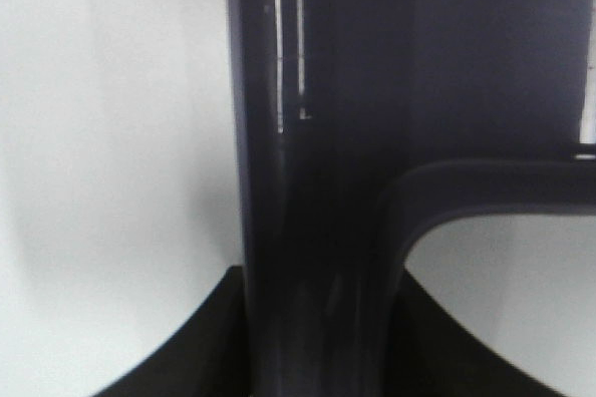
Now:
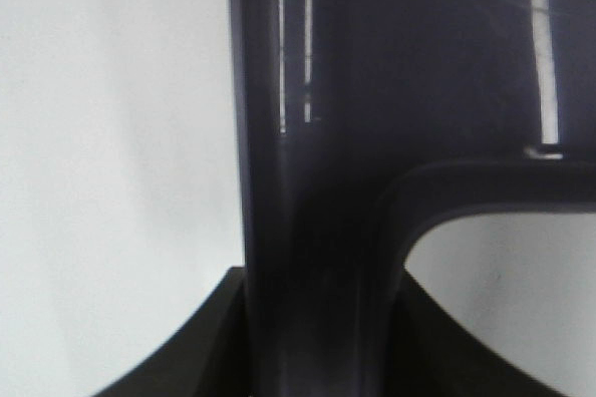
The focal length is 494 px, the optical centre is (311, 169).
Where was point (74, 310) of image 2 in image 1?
out of view
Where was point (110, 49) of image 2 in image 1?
out of view
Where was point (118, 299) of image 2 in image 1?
out of view
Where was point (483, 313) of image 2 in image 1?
hidden
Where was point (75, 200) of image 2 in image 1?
out of view
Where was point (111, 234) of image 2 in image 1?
out of view
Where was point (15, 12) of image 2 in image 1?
out of view
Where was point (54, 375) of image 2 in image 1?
out of view
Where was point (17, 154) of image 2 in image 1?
out of view
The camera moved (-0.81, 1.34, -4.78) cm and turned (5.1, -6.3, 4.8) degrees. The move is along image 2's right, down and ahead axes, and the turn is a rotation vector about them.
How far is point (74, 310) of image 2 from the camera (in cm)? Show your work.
In image 1: out of view, so can't triangulate
Estimated depth: about 18.5 cm
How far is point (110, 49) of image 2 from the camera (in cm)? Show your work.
In image 1: out of view, so can't triangulate
Estimated depth: about 15.6 cm
